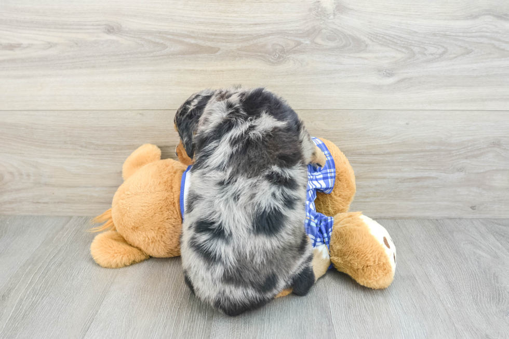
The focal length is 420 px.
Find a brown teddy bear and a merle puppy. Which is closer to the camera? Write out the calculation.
Brown teddy bear: at (163, 219), depth ~ 57.5 cm
Merle puppy: at (244, 198), depth ~ 46.6 cm
Comparison: 46.6 < 57.5
Answer: merle puppy
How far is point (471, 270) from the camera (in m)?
0.584
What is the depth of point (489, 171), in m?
0.671
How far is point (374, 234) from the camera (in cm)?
53.7
